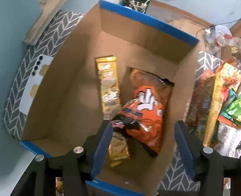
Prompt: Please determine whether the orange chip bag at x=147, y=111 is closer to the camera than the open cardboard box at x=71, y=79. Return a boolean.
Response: true

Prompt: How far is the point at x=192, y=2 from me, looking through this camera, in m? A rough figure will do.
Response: 0.98 m

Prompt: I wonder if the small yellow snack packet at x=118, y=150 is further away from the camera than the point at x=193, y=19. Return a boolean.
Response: false

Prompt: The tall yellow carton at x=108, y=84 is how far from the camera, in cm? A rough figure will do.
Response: 28 cm

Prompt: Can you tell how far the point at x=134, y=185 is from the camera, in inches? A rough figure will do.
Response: 8 in

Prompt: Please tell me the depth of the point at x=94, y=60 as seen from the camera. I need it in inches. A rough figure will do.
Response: 13 in

